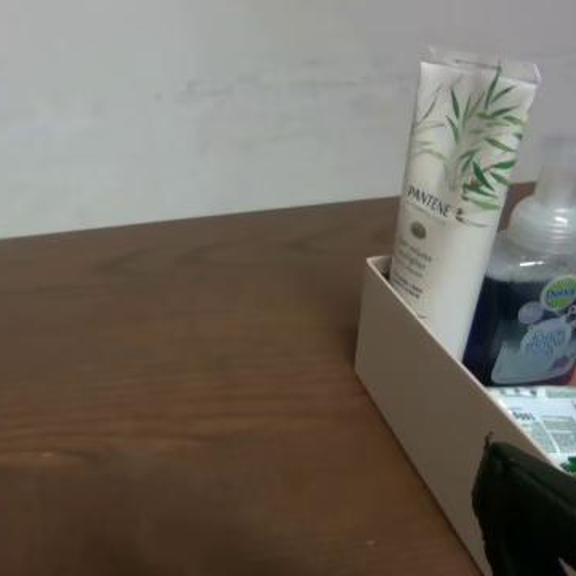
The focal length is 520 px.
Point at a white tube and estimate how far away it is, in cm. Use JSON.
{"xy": [474, 101], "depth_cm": 23.6}
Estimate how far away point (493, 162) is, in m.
0.232
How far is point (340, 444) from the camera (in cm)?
31.8
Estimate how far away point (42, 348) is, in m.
0.419
